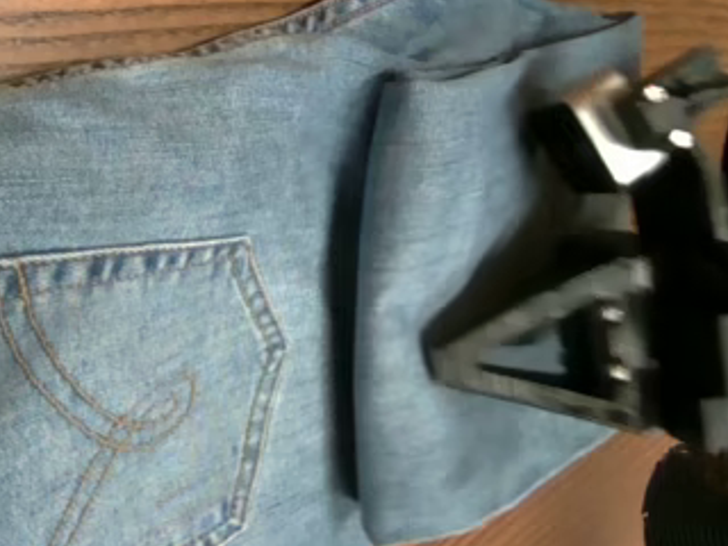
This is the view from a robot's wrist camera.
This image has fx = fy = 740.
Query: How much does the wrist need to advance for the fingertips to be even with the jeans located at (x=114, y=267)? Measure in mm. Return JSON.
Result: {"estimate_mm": 96}
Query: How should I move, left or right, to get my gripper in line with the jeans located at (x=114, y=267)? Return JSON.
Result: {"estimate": "left"}
